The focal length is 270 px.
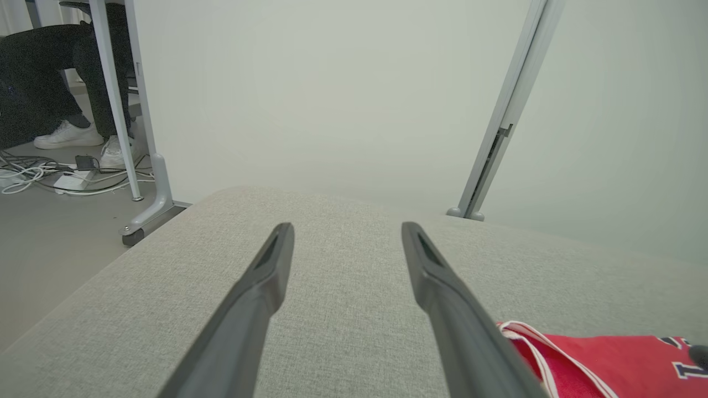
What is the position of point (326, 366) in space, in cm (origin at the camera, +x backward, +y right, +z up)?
(-20.8, -2.2, -12.1)

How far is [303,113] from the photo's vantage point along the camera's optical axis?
0.735 m

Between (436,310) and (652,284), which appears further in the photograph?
(652,284)

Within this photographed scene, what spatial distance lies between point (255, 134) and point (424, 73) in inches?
19.10

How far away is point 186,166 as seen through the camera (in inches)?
33.57

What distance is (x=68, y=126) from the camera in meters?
1.364

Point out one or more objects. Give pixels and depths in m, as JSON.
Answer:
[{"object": "garment", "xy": [609, 359], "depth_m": 0.227}]

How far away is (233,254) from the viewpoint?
1.023 feet

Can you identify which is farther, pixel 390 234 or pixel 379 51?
pixel 379 51

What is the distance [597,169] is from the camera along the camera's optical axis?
2.341 ft

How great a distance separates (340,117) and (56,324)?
0.658 meters

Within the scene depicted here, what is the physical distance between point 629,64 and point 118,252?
148.9cm

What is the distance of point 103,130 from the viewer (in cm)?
123.4

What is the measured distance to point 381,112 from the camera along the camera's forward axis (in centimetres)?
71.3

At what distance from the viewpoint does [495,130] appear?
0.705m

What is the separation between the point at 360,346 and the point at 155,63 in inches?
34.90

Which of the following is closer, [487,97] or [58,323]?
[58,323]

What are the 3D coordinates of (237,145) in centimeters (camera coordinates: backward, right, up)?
(-79.7, -34.5, 19.2)
